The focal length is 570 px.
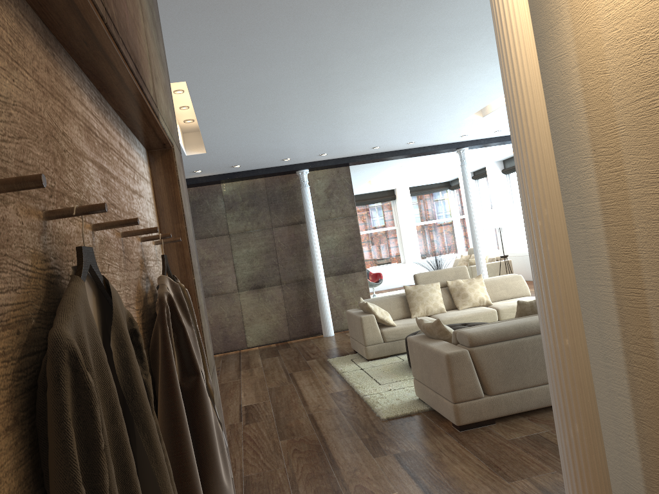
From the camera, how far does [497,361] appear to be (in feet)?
13.9

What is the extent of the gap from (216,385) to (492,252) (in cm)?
1420

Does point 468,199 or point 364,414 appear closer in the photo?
point 364,414

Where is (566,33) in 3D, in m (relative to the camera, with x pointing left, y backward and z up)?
(-1.06, -2.56, 0.96)

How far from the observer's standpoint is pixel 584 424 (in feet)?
7.84

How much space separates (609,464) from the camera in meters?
2.75

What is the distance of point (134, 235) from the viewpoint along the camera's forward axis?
4.94 feet

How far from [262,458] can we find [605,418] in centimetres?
252

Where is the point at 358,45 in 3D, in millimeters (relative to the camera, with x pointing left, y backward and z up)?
(-227, -4415, 1561)

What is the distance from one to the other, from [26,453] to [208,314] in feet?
30.5

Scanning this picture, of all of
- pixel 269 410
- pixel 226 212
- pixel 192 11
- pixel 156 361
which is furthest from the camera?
pixel 226 212

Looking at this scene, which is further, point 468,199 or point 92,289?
point 468,199

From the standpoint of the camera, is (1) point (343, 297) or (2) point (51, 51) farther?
(1) point (343, 297)

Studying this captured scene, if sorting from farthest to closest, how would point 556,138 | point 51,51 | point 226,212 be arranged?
point 226,212 → point 556,138 → point 51,51

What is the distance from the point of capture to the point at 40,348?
31.6 inches

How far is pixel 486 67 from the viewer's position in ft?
18.4

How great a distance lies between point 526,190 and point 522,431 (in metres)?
2.24

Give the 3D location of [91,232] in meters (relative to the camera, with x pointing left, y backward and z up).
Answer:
(0.50, -1.19, 0.03)

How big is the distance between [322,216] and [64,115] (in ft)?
29.6

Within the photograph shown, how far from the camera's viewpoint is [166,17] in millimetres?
3412

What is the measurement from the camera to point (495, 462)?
3545 millimetres

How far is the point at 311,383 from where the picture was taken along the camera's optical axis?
6.49m

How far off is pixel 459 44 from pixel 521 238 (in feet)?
33.3
